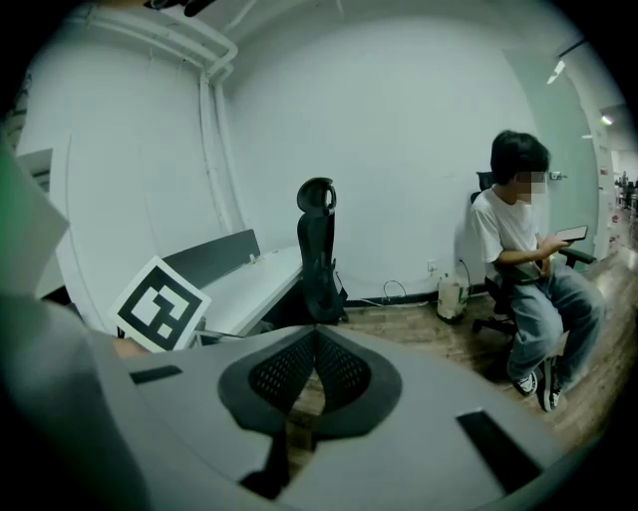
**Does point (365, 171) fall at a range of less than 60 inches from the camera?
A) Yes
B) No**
A) Yes

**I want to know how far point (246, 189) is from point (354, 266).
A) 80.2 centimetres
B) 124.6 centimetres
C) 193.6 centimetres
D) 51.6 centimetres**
B) 124.6 centimetres

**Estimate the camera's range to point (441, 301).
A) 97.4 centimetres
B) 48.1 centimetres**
A) 97.4 centimetres

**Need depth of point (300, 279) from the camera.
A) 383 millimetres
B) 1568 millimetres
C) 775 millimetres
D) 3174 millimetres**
C) 775 millimetres

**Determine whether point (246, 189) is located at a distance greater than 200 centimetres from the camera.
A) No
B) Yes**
A) No

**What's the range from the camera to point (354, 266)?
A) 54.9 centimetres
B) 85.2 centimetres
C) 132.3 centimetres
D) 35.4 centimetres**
C) 132.3 centimetres

